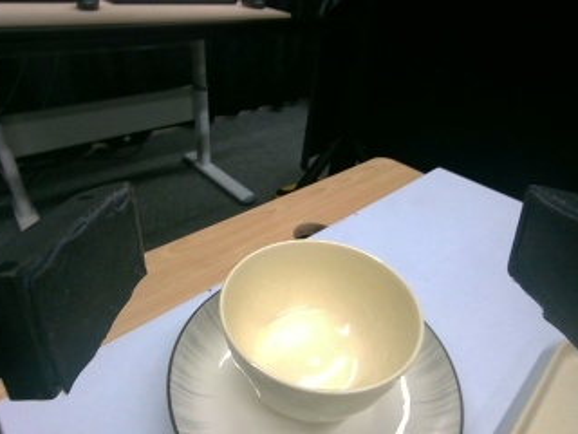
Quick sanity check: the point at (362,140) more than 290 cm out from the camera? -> No
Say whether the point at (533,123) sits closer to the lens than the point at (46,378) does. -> No
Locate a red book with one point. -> Not in this picture
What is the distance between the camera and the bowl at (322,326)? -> About 30.4 cm
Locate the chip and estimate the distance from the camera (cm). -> Not in frame
